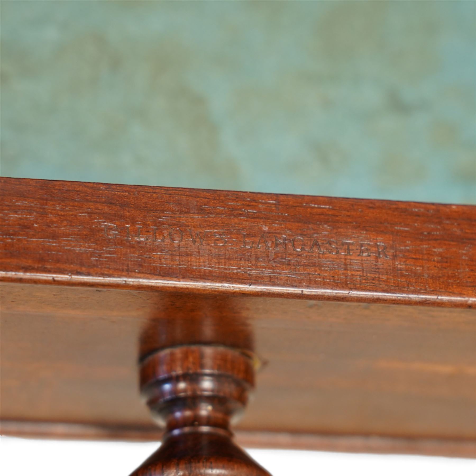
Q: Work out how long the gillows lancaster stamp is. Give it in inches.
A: Approximately 2.0 in
